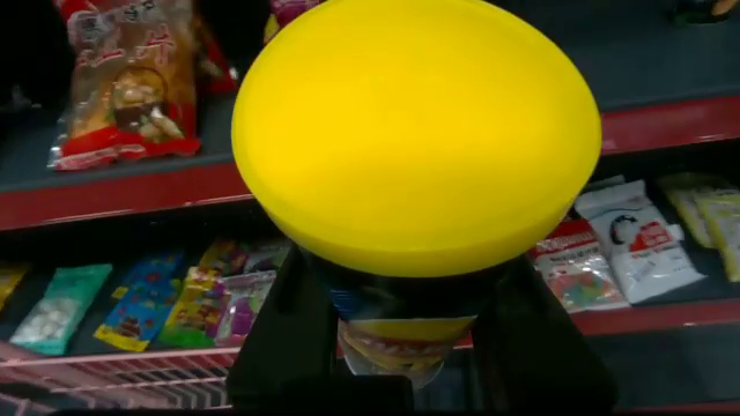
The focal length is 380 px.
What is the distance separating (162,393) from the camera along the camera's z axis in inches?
22.92

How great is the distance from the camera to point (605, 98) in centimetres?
36.0

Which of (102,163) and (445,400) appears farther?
(445,400)

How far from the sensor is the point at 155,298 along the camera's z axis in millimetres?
795

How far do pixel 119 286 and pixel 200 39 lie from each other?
62.3cm

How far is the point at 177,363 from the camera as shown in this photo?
487 mm

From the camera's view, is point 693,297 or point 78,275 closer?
point 693,297

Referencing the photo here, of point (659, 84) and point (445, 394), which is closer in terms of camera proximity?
point (659, 84)

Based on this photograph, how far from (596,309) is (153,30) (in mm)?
766

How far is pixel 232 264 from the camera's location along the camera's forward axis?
819 millimetres

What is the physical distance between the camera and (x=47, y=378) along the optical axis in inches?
20.23

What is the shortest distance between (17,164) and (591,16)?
768 mm

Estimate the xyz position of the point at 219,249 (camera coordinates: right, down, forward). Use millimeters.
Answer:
(-346, 73, 850)

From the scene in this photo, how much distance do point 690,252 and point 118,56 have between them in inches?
37.43

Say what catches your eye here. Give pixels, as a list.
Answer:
- yellow lid (416, 133)
- pink wire cart (103, 381)

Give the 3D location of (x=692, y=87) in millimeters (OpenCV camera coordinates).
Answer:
(302, -123, 351)

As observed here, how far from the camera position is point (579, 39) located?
0.46 metres

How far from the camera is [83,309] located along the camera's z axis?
0.80 meters
